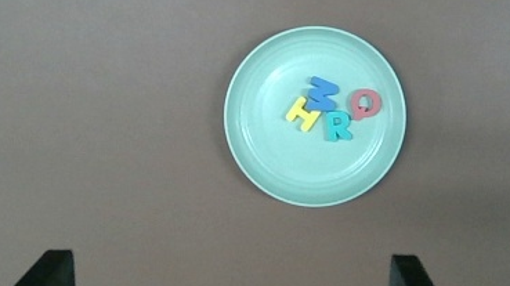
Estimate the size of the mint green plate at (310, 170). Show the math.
Physical size ≈ 20.0 cm
Edges: (224, 116), (405, 116)
Size in pixels = 405 − 224 = 181 px
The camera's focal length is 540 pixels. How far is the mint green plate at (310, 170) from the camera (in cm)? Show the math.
Distance from the camera = focal length × physical size ÷ size in pixels = 540 × 20.0 ÷ 181 = 59.7 cm
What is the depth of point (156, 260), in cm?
62.9
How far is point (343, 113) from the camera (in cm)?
60.8
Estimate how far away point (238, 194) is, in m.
0.623
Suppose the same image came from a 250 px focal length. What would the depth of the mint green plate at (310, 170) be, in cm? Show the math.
Distance from the camera = focal length × physical size ÷ size in pixels = 250 × 20.0 ÷ 181 = 27.6 cm
